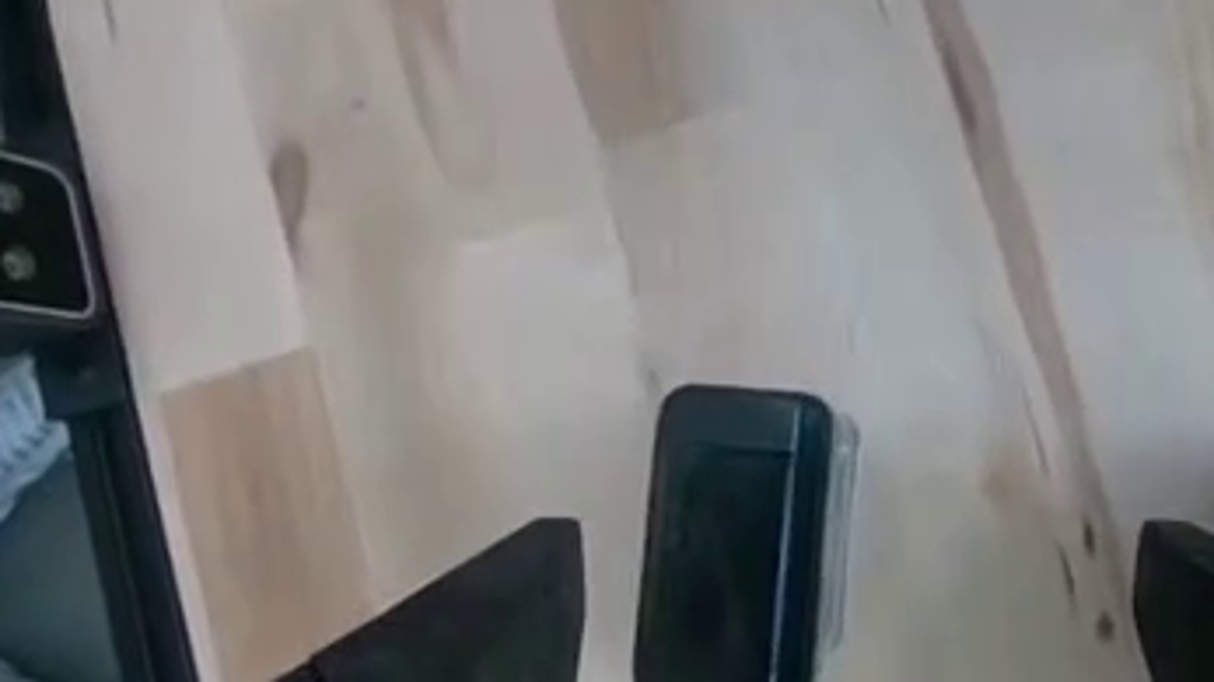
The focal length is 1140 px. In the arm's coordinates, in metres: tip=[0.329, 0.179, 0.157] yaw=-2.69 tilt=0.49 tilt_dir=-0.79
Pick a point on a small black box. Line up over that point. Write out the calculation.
Small black box: at (746, 550)
Where the gripper would land: (921, 517)
Error right in the image ≈ -0.027 m
Error up in the image ≈ -0.003 m
Image right, in the arm's axes = (cos(yaw), sin(yaw)) = (cos(-2.69), sin(-2.69)) = (-0.900, -0.436)
Image up, in the arm's axes = (-sin(yaw), cos(yaw)) = (0.436, -0.900)
Move = error right × image right + error up × image up = -0.027 × (-0.900, -0.436) + (-0.003) × (0.436, -0.900) = (0.023, 0.014) m
New position = tip + move = (0.329, 0.179) + (0.023, 0.014) = (0.352, 0.193) m
Distance to move = √(0.023² + 0.014²) = 0.027 m
Lined up before the move (within 0.02 m)? 0.027 ≥ 0.02, so no
